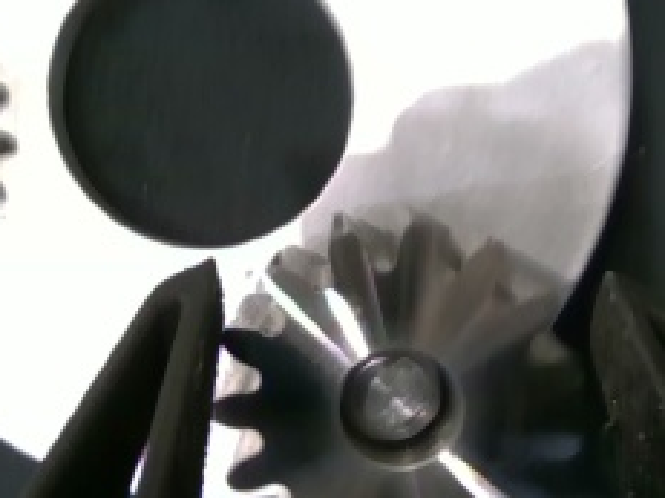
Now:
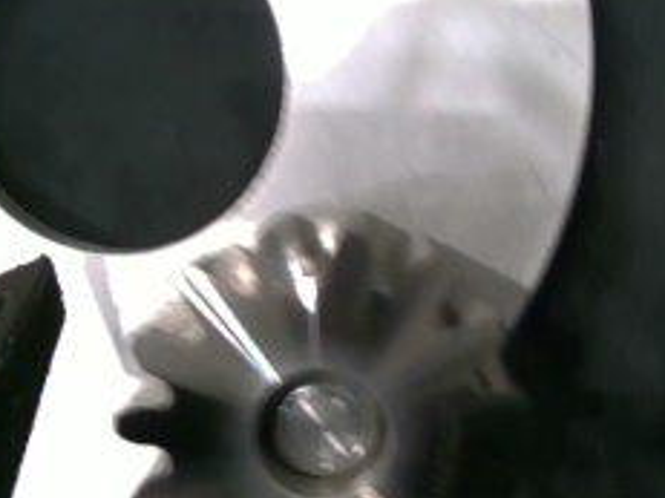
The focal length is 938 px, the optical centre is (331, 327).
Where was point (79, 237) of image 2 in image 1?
[165, 235]
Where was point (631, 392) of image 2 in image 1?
out of view
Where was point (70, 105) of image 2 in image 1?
[158, 118]
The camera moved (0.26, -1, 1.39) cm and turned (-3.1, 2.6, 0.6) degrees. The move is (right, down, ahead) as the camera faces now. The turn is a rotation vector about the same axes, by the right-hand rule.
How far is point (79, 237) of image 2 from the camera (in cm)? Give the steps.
Match in image 1: (165, 235)
Lens distortion: small
With the camera's turn undone = (165, 235) rotated by (3.1, -2.6, -0.6) degrees = (118, 184)
Shift in y = 184 - 237 = -53 px
Pixels from centre = 184 - 327 = -143 px
Depth = (focal length * move down - pixels from centre * move ahead) / shift = (938 * (-1) - (-143) * 1.39) / (-53) = (-938 - (-198.77)) / (-53) = -739.23 / (-53) = 13.9 cm
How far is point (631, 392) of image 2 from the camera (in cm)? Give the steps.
Match in image 1: out of view, so can't triangulate
Depth by eye: about 15.1 cm
